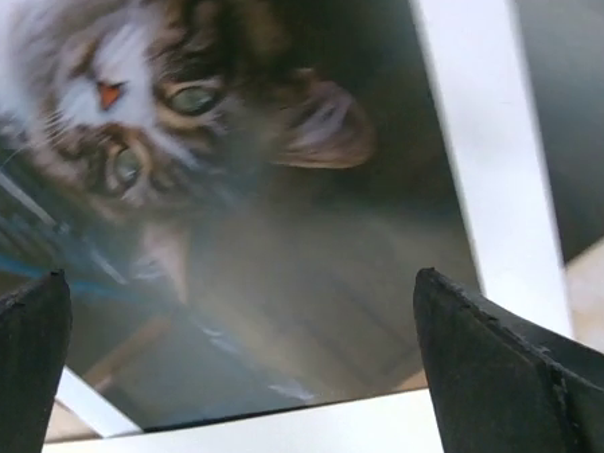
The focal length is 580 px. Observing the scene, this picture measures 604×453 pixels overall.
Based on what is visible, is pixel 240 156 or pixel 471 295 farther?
pixel 240 156

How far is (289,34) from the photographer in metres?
0.174

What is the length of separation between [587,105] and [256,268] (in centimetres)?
11.6

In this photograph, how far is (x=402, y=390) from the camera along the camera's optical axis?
0.221 m

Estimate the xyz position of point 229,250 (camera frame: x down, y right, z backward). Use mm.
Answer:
(8, -26, -205)

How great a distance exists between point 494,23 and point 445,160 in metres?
0.042

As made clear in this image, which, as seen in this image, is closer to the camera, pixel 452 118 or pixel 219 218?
pixel 452 118

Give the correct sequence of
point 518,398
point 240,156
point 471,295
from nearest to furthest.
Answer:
1. point 518,398
2. point 471,295
3. point 240,156

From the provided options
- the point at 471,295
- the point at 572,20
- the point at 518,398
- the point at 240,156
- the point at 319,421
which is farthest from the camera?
the point at 319,421

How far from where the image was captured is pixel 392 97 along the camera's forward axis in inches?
7.04

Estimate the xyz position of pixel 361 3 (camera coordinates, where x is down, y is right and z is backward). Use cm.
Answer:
(-6.5, 1.7, -16.9)

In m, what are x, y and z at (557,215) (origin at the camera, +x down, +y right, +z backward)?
(-0.004, 0.080, -0.189)

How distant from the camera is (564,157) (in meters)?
0.181

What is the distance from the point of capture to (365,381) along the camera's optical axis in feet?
0.725

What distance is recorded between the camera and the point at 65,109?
7.51 inches

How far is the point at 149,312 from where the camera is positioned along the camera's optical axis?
8.64 inches

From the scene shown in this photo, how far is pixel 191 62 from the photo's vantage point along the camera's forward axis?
7.11 inches

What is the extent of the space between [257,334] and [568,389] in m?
0.147

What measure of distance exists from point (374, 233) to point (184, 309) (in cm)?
7.7

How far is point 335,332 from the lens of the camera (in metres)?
0.214

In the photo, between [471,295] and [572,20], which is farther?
[572,20]

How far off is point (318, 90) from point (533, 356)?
0.111 meters

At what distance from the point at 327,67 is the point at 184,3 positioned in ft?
0.158
